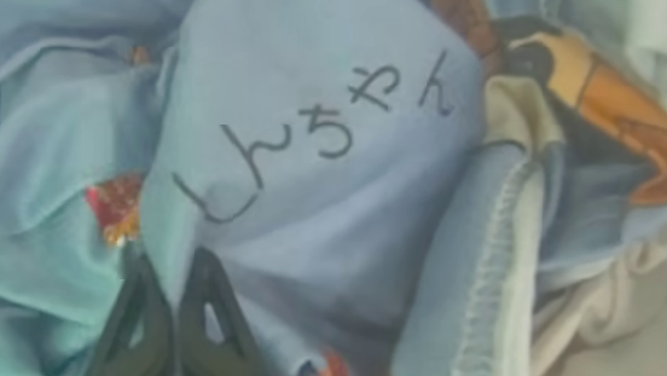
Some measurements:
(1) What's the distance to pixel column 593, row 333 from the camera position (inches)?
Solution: I'd estimate 4.9 inches.
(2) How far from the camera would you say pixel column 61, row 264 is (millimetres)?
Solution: Its depth is about 106 millimetres.
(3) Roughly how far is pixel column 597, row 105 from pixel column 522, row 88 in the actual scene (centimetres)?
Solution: The distance is about 1.2 centimetres.
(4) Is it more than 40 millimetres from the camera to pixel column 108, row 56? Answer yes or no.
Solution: Yes
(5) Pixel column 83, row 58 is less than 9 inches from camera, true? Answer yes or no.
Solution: Yes
